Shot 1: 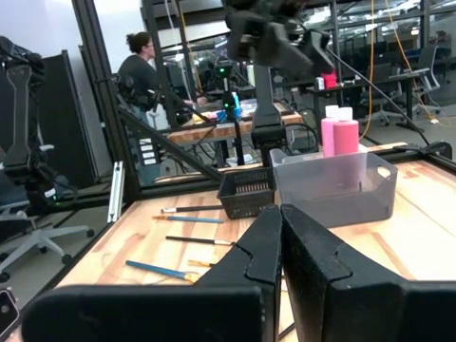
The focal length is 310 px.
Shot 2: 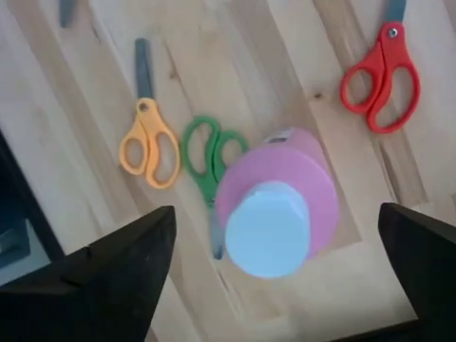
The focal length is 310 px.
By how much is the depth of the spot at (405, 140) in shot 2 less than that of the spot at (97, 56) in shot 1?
1.6 feet
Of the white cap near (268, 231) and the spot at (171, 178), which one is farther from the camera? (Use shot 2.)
the spot at (171, 178)
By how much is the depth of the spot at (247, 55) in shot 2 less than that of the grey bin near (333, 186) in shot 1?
1.2 feet
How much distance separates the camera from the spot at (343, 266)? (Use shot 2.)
about 0.8 feet
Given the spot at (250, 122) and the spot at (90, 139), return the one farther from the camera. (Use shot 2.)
the spot at (90, 139)
